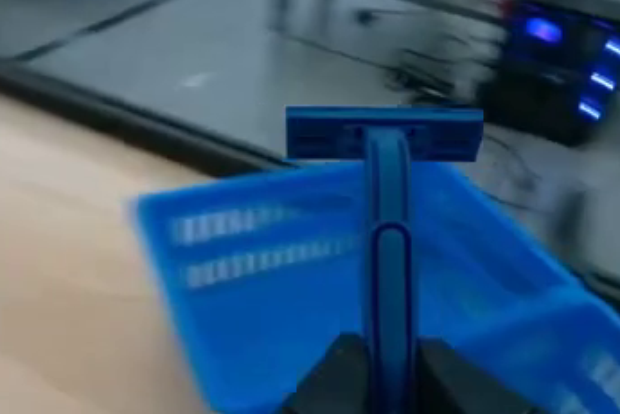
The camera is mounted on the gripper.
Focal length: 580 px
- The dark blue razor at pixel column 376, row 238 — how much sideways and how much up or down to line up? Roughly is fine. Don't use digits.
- left by zero centimetres / up by two centimetres
